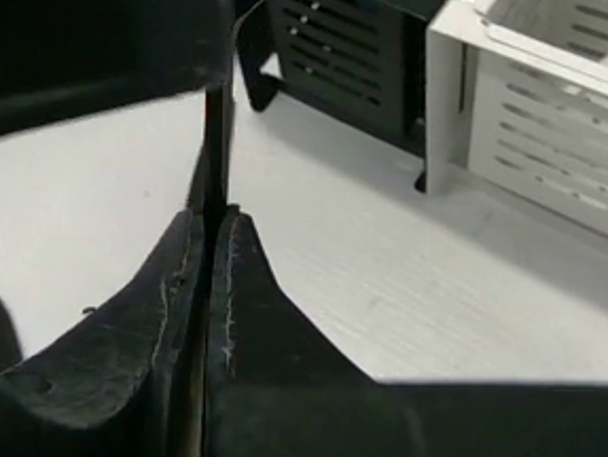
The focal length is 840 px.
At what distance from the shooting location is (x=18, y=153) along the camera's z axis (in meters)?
0.460

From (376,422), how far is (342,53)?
13.99 inches

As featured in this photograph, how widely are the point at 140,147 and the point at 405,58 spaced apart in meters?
0.170

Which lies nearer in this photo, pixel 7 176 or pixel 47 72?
pixel 47 72

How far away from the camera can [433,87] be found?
340mm

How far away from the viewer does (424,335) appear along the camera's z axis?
1.271ft

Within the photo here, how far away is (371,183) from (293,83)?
6.6 centimetres

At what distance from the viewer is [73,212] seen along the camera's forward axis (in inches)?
17.21

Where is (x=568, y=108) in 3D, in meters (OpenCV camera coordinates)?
(0.097, -0.045, 0.311)

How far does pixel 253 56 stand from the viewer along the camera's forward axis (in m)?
0.424

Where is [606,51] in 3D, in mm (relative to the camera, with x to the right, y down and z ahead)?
(139, -82, 386)

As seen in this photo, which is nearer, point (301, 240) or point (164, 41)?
point (164, 41)

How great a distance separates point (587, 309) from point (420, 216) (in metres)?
0.086

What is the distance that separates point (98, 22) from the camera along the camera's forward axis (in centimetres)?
8.9

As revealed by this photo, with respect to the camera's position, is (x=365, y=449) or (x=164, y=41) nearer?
(x=365, y=449)

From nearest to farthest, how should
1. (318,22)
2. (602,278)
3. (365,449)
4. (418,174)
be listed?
1. (365,449)
2. (318,22)
3. (602,278)
4. (418,174)

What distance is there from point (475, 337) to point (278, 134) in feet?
0.482

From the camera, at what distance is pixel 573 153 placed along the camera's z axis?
1.100 ft

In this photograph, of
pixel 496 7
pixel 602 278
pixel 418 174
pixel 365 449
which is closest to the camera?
pixel 365 449

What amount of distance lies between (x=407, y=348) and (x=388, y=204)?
0.074 m

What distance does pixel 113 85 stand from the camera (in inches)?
3.69

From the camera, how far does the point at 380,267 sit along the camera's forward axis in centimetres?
40.5

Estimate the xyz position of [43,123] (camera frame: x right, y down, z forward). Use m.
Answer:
(-0.030, -0.012, 0.093)
